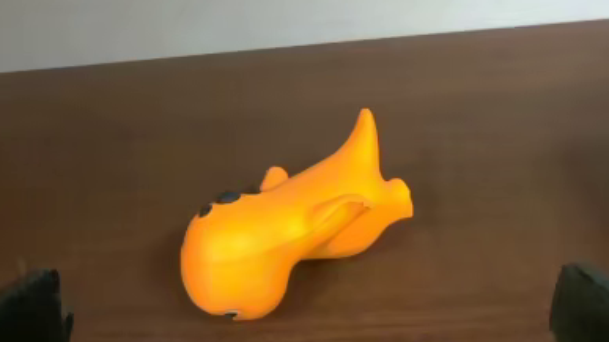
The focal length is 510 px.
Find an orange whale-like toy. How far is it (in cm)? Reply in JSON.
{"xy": [318, 213], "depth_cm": 28.2}
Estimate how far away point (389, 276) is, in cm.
30.9
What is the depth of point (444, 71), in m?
0.53
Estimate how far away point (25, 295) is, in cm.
8.3
